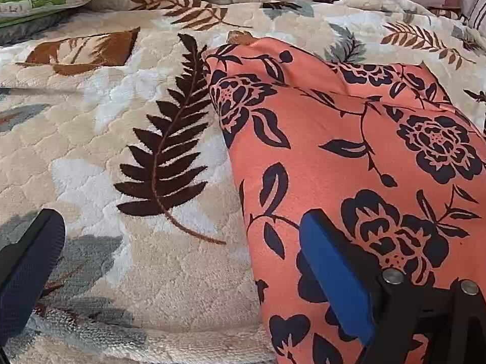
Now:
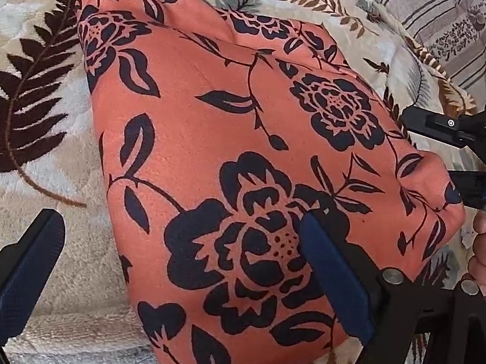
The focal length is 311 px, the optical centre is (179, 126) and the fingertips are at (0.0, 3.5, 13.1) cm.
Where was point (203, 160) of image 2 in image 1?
[327, 198]
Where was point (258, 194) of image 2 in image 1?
[372, 224]
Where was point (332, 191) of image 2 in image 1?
[435, 219]
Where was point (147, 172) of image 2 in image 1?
[283, 210]
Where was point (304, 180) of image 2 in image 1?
[410, 211]
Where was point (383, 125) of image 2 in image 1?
[480, 156]
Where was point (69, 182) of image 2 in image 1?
[210, 223]
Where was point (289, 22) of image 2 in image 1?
[392, 67]
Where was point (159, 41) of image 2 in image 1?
[284, 100]
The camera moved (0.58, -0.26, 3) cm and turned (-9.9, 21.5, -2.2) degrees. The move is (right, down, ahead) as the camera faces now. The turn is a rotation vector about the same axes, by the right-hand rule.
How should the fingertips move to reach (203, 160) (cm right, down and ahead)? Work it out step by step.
Same point in image 1: (327, 198)
Lens distortion: too large to triangulate
Depth by eye ≈ 12.3 cm
Right of the camera = (x - centre x) * depth / focal length = (203 - 179) * 12.3 / 311 = 0.9 cm
Down from the camera = (y - centre y) * depth / focal length = (160 - 126) * 12.3 / 311 = 1.3 cm
Offset = (right, down, depth) - fingertips = (0.9, 1.3, 12.3) - (0.0, 3.5, 13.1) = (0.9, -2.2, -0.8) cm
Between the fingers? no
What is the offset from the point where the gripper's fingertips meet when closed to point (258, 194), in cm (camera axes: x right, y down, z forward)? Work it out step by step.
Same point in image 1: (372, 224)
Lens distortion: too large to triangulate
Depth by eye ≈ 11.9 cm
Right of the camera = (x - centre x) * depth / focal length = (258 - 179) * 11.9 / 311 = 3.0 cm
Down from the camera = (y - centre y) * depth / focal length = (194 - 126) * 11.9 / 311 = 2.6 cm
Offset = (right, down, depth) - fingertips = (3.0, 2.6, 11.9) - (0.0, 3.5, 13.1) = (3.0, -0.9, -1.2) cm
Between the fingers? maybe
